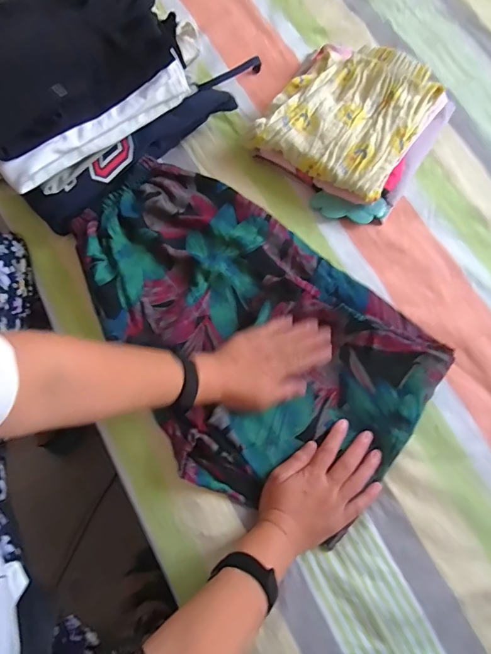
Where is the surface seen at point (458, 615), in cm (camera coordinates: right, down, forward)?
(24.3, 33.0, 45.6)

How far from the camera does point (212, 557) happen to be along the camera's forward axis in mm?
481

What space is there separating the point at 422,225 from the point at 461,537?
16.71 inches

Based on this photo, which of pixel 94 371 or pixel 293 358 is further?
pixel 293 358

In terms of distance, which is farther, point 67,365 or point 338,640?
point 338,640

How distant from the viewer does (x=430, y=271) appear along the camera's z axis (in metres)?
0.573

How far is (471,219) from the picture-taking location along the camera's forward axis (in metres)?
0.599

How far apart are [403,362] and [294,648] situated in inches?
14.14

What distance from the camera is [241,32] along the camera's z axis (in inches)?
27.72

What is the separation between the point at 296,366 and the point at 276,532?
0.662 feet

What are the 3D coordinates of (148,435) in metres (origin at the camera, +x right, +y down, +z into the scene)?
(-0.126, 0.142, 0.522)

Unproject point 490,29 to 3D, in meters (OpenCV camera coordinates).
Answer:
(0.433, -0.528, 0.708)

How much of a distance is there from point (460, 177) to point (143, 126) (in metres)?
0.481

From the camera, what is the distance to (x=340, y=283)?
56.3 centimetres

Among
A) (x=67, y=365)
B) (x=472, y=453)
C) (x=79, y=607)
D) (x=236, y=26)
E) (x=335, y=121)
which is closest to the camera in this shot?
(x=67, y=365)

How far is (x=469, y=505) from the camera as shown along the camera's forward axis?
502mm

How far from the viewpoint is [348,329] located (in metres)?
0.541

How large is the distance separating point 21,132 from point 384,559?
26.43 inches

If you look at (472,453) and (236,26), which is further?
(236,26)

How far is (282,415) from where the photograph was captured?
52.9 cm

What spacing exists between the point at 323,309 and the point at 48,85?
0.444m

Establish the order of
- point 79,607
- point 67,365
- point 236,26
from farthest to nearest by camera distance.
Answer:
1. point 79,607
2. point 236,26
3. point 67,365

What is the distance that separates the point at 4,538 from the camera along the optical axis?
1.491 feet
